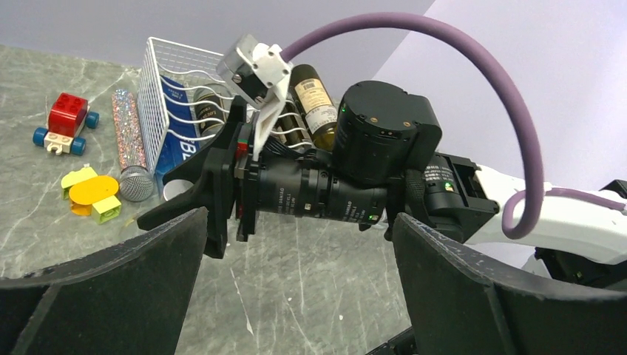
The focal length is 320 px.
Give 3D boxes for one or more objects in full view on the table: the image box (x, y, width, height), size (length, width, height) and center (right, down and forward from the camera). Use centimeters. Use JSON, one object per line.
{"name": "yellow toy block", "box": [61, 166, 37, 34], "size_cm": [4.6, 2.4, 3.2], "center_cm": [-35.1, 1.0, 46.5]}
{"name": "red toy car", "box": [33, 92, 66, 63], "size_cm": [9.1, 6.4, 6.8], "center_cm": [-38.7, -8.3, 49.4]}

